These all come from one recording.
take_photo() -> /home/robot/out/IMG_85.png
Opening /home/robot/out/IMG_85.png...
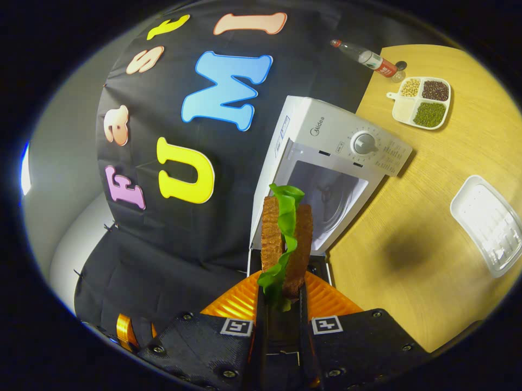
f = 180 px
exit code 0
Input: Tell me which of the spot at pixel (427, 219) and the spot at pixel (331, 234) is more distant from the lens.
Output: The spot at pixel (331, 234).
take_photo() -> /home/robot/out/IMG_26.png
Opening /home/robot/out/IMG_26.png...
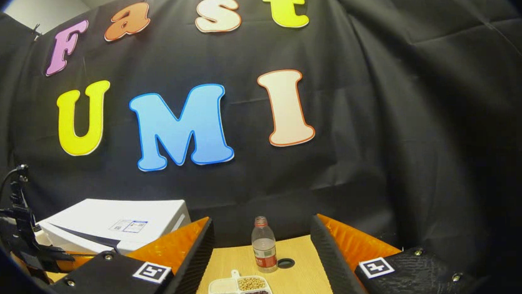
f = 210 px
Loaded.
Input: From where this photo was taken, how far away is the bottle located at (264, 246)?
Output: About 17.8 in.
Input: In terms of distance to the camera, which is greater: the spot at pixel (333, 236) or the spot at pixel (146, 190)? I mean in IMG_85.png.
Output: The spot at pixel (146, 190).
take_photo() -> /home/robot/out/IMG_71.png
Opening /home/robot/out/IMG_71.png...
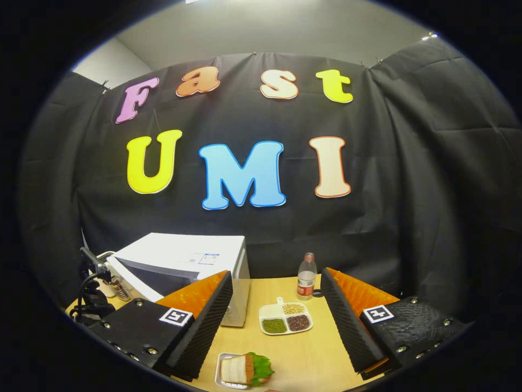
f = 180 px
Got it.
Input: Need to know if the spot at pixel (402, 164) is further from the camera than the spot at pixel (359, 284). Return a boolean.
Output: True
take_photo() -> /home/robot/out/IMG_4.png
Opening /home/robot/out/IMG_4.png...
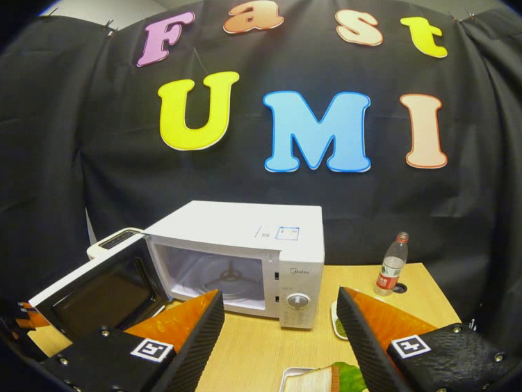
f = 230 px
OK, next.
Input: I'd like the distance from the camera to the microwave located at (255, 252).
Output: About 16.3 in.
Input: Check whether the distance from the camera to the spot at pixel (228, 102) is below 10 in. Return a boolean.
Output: False
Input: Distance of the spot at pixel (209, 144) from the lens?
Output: About 28.4 in.
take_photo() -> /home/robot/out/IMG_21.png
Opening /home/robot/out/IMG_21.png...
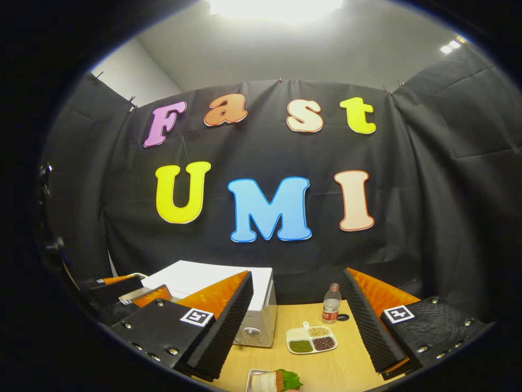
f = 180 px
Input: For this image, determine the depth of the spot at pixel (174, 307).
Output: About 2.8 in.
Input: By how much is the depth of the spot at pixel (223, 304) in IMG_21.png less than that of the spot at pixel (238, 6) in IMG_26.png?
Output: 22.4 in.
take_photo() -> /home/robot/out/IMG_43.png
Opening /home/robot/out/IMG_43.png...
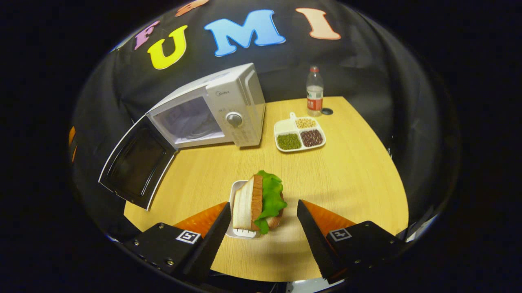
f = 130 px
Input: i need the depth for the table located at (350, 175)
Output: About 10.7 in.
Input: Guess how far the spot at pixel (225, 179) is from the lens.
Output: About 14.3 in.
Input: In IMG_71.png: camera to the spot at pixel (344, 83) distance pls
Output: About 27.4 in.
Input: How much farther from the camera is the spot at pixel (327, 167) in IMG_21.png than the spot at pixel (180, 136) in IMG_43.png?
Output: 8.7 in.
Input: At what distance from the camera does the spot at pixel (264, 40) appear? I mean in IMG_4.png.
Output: About 24.2 in.
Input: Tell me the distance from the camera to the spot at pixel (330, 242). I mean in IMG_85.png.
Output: About 18.0 in.
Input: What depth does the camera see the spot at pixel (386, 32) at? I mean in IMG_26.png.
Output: About 21.5 in.
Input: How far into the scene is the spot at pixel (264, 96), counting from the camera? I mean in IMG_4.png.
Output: About 26.2 in.
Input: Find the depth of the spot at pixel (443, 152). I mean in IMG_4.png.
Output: About 23.1 in.
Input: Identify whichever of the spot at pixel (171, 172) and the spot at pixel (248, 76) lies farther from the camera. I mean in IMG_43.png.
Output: The spot at pixel (171, 172).
